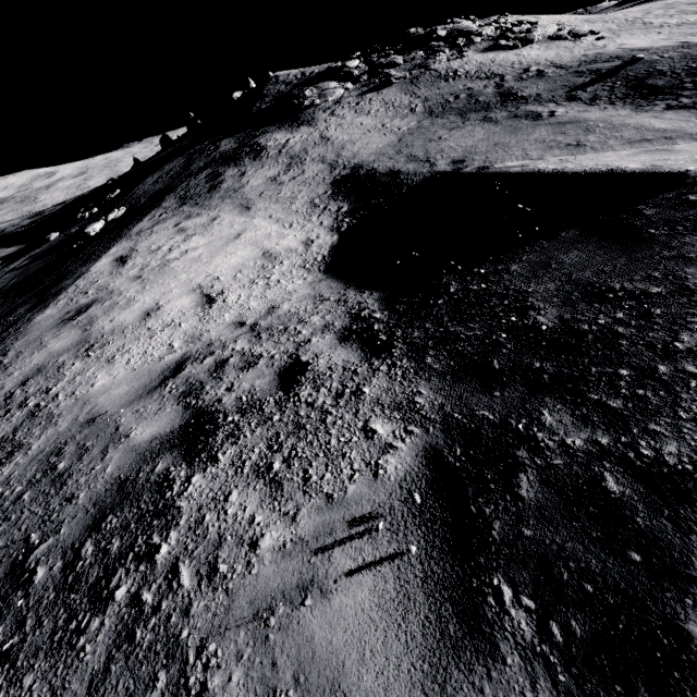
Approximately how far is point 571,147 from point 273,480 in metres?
10.1

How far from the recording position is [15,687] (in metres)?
1.94

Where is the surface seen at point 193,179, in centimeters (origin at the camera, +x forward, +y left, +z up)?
(1592, 709, 774)

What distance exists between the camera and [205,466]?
2904 mm

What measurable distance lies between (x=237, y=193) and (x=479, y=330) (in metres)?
11.8

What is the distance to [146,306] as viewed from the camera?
6.76m

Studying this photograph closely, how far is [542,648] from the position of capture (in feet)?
4.76

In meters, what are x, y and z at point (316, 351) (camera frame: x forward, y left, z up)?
(4.34, 0.40, -0.03)

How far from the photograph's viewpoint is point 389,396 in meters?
3.19

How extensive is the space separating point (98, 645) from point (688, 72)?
60.8 feet

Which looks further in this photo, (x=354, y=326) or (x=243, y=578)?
(x=354, y=326)

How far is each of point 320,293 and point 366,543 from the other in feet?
16.0

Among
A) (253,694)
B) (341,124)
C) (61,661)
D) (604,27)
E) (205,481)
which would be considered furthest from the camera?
(604,27)

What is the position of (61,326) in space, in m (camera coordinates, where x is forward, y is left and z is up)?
(6.77, 5.57, 0.43)

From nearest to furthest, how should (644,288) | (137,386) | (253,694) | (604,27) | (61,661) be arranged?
1. (253,694)
2. (61,661)
3. (644,288)
4. (137,386)
5. (604,27)

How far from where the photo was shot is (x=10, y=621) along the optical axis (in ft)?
7.53

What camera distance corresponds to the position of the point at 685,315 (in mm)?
2615

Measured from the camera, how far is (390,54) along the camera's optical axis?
23016 millimetres

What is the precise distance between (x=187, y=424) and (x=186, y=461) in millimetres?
594

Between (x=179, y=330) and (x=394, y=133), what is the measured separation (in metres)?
13.1

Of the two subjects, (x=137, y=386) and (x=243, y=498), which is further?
(x=137, y=386)

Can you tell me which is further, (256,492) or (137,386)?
(137,386)

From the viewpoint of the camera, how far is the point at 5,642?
86.0 inches
